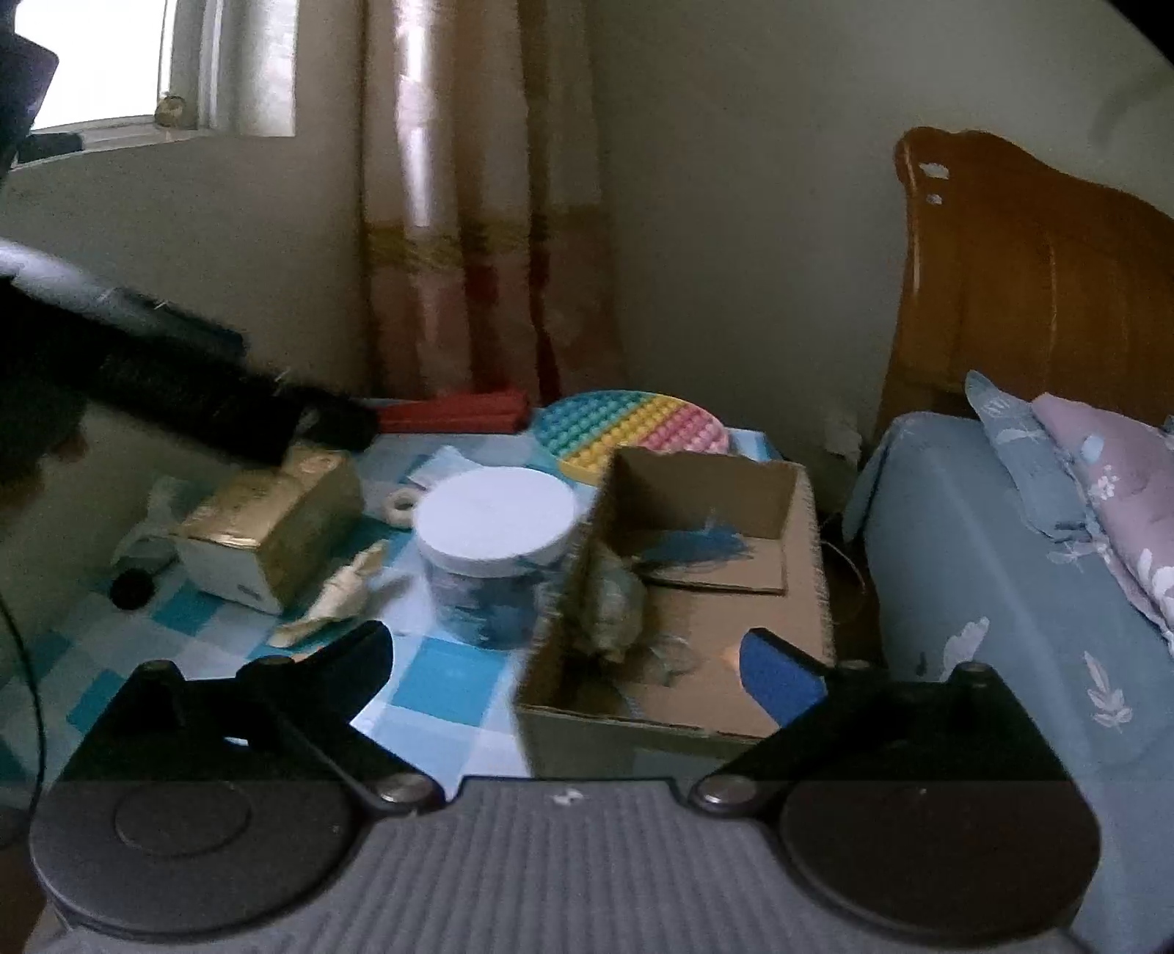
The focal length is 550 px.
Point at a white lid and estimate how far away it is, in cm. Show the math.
Position in the image: (491, 521)
Edges: (413, 522), (574, 522)
Size in pixels = 574 - 413 = 161 px
Actual size ≈ 9.2 cm
Distance = focal length × actual size / size in pixels = 550 × 9.2 / 161 = 31.4 cm
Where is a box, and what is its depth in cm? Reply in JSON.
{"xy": [258, 538], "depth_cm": 30.4}
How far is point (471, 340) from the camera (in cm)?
68.1
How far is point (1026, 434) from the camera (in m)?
0.68
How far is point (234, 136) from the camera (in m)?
0.39
